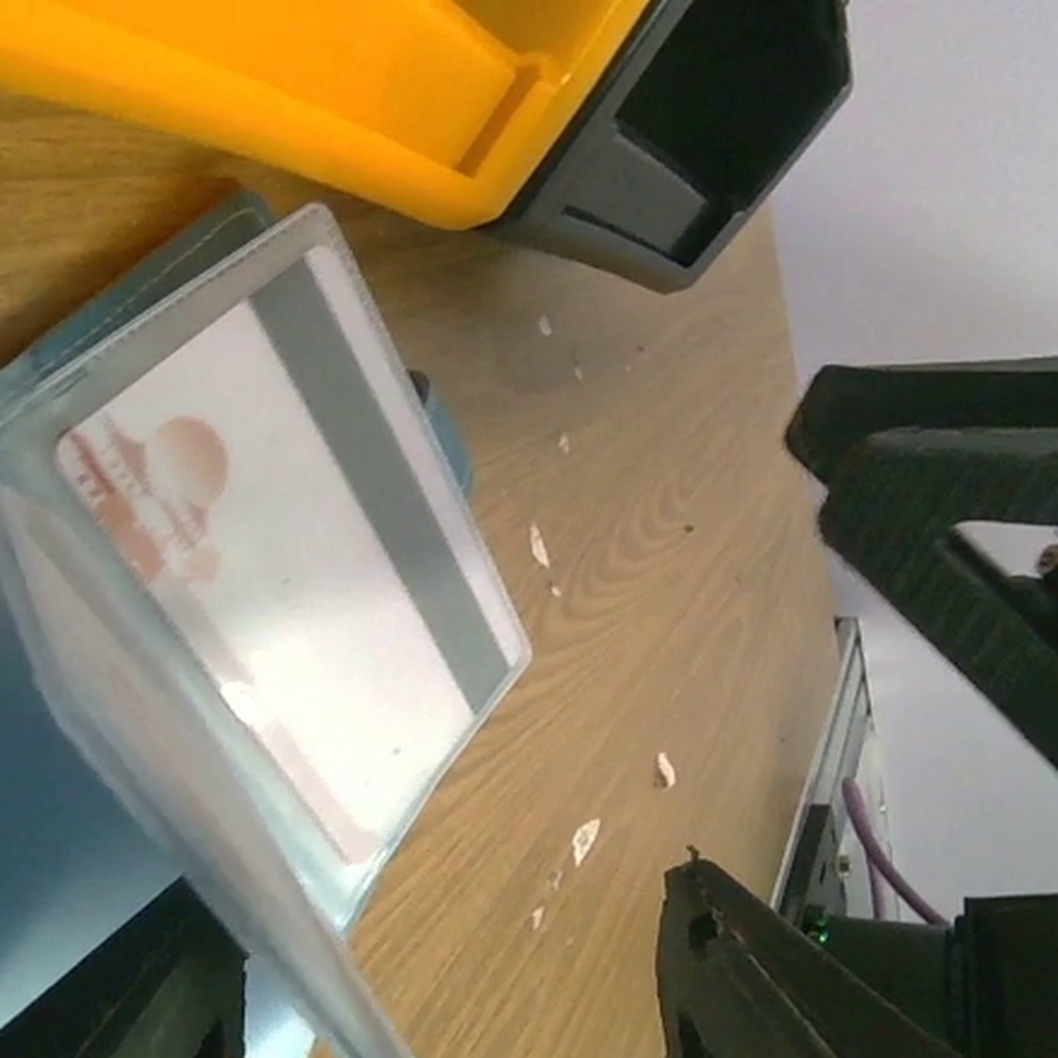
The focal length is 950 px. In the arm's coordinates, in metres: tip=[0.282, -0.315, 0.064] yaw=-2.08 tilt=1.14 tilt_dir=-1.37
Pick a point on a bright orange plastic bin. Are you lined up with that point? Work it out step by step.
Bright orange plastic bin: at (425, 106)
Going straight down, the gripper lands at: (105, 891)
Offset right in the picture ≈ 0.014 m
Offset up in the picture ≈ 0.108 m
Picture right, in the arm's axes = (cos(yaw), sin(yaw)) = (cos(-2.08), sin(-2.08)) = (-0.487, -0.873)
Picture up, in the arm's axes = (-sin(yaw), cos(yaw)) = (0.873, -0.487)
Move = offset right × picture right + offset up × picture up = 0.014 × (-0.487, -0.873) + 0.108 × (0.873, -0.487) = (0.087, -0.065) m
Target = tip + move = (0.282, -0.315) + (0.087, -0.065) = (0.369, -0.380) m
Distance to move = √(0.087² + (-0.065)²) = 0.109 m
Lined up (within 0.02 m)? 0.109 ≥ 0.02, so no
